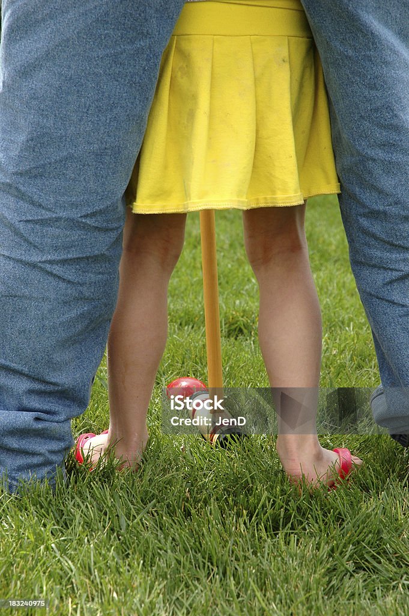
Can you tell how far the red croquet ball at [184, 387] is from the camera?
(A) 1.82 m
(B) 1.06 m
(A)
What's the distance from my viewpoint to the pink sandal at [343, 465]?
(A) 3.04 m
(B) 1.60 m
(B)
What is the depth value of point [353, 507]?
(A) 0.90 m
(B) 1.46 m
(B)
